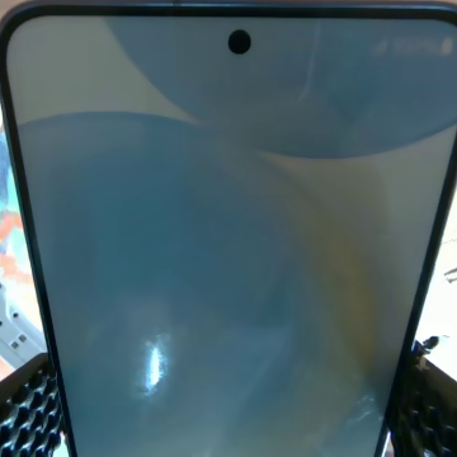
Reaching the phone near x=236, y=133 means the fingers travel 0.5 centimeters right, 5.6 centimeters up and 0.2 centimeters back.
